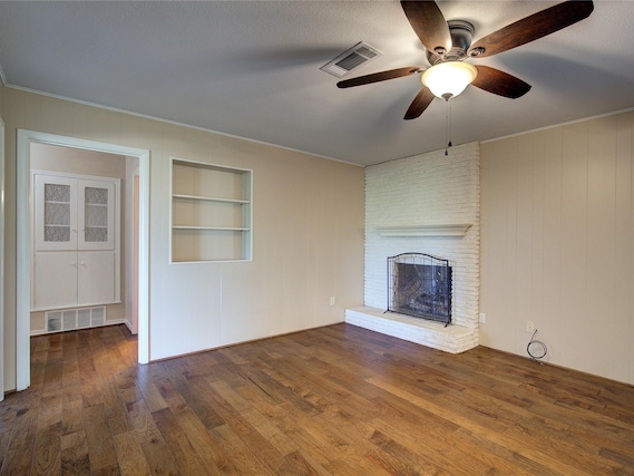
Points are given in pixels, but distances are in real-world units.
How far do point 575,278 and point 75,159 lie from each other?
6134mm

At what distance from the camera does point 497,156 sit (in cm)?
381

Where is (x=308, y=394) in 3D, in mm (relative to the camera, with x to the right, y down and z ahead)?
(-70, 1254, 2750)

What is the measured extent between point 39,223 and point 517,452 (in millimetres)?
5556

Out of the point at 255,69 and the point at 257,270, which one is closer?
the point at 255,69

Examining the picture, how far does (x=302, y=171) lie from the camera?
4590mm

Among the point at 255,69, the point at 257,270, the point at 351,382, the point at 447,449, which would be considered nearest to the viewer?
the point at 447,449

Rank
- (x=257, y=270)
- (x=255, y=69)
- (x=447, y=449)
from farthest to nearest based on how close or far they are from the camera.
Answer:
1. (x=257, y=270)
2. (x=255, y=69)
3. (x=447, y=449)

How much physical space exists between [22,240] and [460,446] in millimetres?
3537

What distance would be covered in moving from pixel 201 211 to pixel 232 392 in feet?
6.66

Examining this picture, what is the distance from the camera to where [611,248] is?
9.95 ft

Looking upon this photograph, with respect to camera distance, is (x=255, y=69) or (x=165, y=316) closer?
(x=255, y=69)

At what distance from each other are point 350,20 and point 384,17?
0.18 m

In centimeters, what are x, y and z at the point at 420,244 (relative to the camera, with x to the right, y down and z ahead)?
(139, 9, 456)

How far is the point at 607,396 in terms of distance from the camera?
8.88ft

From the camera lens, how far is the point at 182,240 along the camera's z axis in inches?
149

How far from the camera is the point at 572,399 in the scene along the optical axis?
2.64 meters

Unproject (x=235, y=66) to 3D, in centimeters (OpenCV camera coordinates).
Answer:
(-56, -117, 235)

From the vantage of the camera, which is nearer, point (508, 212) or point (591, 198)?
point (591, 198)

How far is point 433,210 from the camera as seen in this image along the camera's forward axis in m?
4.37

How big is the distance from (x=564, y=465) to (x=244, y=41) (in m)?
3.04

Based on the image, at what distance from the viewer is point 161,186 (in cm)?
347

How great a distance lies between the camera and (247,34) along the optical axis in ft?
6.49
